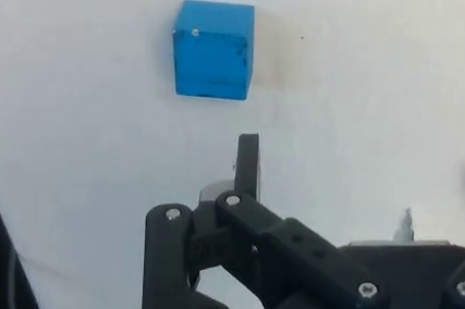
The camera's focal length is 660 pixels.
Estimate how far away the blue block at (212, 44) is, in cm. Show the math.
Physical span ≈ 6.4 cm
Edge pixels: (209, 96), (216, 2)
Apparent span = √((216 - 209)² + (96 - 2)²) = 94 px
Depth = focal length · physical span / apparent span = 660 · 6.4 / 94 = 44.9 cm
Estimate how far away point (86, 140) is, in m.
0.554
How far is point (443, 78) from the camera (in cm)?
50.1
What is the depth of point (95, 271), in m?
0.654
